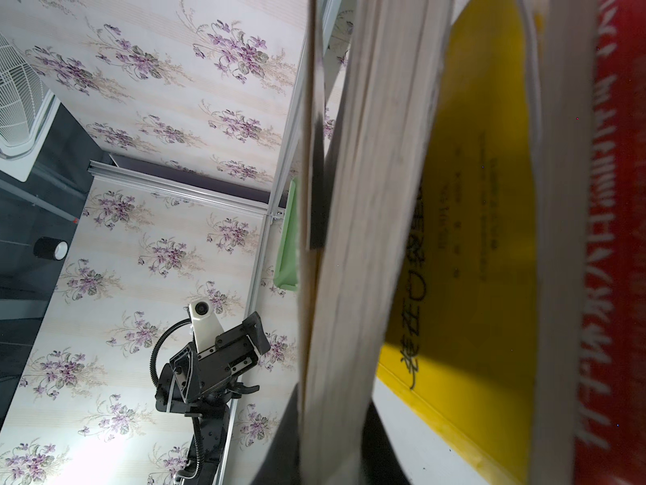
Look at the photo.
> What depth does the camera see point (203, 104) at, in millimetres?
Approx. 618 millimetres.
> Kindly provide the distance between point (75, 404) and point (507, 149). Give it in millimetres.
Approx. 1094 millimetres.
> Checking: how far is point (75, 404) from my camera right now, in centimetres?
Approx. 75.7 centimetres.
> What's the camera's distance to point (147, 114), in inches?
Approx. 26.8 inches.
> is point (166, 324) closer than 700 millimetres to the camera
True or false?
False.
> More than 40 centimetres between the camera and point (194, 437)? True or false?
True.
